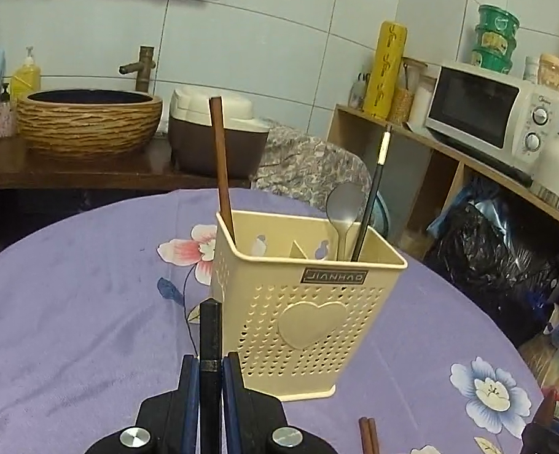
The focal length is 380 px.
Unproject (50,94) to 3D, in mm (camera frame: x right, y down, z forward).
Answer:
(-623, -398, 878)

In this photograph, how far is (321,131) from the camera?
1.458 metres

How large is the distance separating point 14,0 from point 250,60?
32.14 inches

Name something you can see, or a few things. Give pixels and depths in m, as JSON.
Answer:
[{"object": "cream holder", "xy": [304, 308], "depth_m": 0.265}, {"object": "black chopstick", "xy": [210, 348], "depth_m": 0.122}]

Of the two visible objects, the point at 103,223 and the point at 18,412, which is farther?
the point at 103,223

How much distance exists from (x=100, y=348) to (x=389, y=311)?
1.225 ft

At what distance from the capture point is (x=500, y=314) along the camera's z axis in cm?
77.7

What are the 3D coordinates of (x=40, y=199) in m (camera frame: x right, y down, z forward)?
(-0.752, -0.105, 1.028)

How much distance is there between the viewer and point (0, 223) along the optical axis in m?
0.872

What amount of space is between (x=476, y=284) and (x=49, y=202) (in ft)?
4.034

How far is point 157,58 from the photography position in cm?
108.7

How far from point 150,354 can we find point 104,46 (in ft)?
3.448

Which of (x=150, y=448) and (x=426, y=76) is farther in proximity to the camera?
(x=426, y=76)

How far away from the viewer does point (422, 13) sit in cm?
121.5

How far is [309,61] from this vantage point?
130.4cm

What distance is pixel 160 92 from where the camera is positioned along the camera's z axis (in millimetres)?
1142

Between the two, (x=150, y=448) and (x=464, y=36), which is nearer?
(x=150, y=448)

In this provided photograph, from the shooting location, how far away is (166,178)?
2.620 ft
